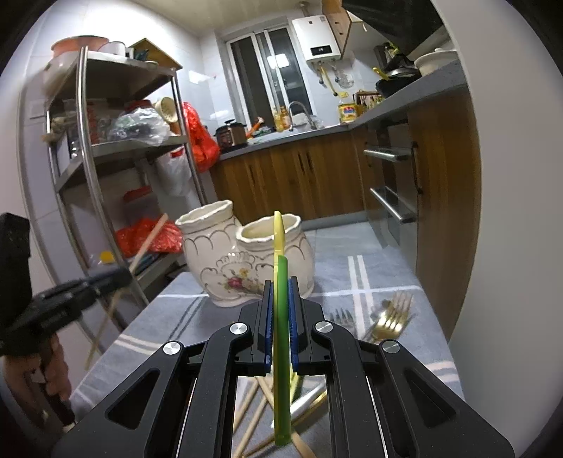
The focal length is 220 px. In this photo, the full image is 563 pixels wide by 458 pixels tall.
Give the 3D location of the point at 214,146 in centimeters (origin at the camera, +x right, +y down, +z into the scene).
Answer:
(-51.5, -65.0, 150.1)

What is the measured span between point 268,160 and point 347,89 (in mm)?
1118

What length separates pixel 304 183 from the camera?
1650mm

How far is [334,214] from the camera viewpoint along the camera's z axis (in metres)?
1.713

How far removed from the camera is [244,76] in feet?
6.381

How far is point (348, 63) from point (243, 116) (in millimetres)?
1269

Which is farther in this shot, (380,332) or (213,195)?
(213,195)

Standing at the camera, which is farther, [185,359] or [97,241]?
[97,241]

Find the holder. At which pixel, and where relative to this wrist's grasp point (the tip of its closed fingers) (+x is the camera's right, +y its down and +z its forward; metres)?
(225, 254), offset (-0.069, -0.011, 0.125)

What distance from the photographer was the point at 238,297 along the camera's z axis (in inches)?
11.16

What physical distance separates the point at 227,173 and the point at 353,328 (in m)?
1.703

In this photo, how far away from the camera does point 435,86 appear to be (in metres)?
0.246

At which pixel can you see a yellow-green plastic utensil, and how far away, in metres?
(280, 282), 0.116 metres

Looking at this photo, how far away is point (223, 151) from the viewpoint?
5.653 ft

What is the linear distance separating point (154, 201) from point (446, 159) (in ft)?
3.652

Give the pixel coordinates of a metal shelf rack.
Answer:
(99,148)

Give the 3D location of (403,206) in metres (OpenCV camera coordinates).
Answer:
(0.448, -0.095, 0.712)

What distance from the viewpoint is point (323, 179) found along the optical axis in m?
1.612

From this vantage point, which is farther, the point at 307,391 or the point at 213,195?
the point at 213,195

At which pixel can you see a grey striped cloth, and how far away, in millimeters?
[176, 317], 283 millimeters

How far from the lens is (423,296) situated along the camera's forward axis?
0.676ft
